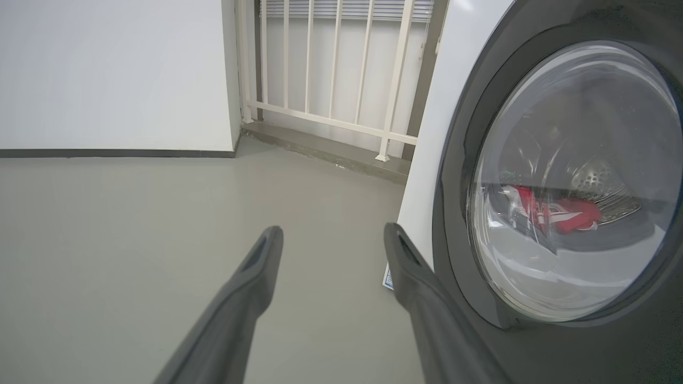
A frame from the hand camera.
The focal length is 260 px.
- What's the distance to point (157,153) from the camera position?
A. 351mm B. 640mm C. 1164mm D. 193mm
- C
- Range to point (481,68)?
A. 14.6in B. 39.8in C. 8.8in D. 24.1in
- A
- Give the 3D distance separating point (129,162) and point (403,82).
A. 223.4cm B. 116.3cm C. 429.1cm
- B
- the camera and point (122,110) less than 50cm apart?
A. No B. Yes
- A
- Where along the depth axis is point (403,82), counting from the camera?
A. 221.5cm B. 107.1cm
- B
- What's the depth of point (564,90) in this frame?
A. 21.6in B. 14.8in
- B
